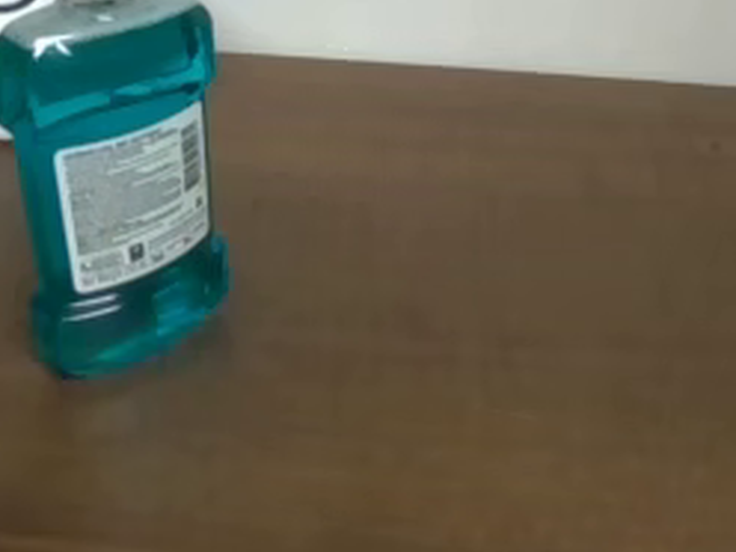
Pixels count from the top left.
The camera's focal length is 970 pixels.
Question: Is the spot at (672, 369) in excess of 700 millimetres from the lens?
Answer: No

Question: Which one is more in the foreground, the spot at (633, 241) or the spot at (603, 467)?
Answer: the spot at (603, 467)

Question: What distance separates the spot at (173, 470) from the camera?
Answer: 333 millimetres.

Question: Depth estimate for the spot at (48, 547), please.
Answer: Close to 307 millimetres.

